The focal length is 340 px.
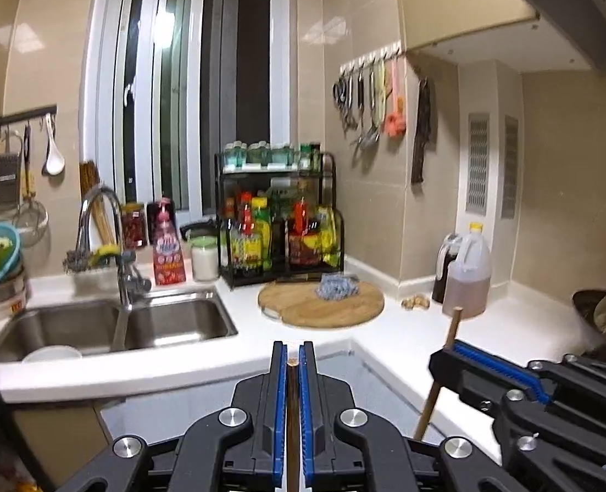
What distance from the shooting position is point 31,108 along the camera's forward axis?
2.546 ft

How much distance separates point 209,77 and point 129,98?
11.82 inches

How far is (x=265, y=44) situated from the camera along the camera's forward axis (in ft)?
3.74

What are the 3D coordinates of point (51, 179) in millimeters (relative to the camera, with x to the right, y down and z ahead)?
(-815, -231, 866)

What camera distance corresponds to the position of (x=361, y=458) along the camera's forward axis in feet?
0.21

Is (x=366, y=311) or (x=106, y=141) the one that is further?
(x=106, y=141)

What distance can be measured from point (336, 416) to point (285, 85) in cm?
130.3

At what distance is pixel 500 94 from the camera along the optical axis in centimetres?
75.3

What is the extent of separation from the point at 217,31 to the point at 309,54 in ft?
1.19

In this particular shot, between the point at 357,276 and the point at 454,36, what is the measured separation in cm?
77.1

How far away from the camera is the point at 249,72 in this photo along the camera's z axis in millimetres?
1148

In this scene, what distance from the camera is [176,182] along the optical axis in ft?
3.78

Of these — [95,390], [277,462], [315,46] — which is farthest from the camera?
[315,46]

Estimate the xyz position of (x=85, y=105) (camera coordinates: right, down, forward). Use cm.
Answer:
(-74.1, -49.9, 92.0)

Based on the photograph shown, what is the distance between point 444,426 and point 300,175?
0.87 meters

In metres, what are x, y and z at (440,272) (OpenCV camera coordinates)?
(0.373, 0.069, 0.864)

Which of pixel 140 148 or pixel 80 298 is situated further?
pixel 140 148

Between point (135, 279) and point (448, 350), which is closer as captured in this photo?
point (448, 350)

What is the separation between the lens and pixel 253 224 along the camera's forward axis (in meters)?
1.04

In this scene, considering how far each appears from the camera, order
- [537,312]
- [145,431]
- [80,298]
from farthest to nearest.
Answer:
[80,298] > [537,312] > [145,431]

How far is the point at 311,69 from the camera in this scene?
1159mm

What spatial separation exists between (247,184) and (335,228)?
0.33m

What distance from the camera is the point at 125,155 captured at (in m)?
1.07
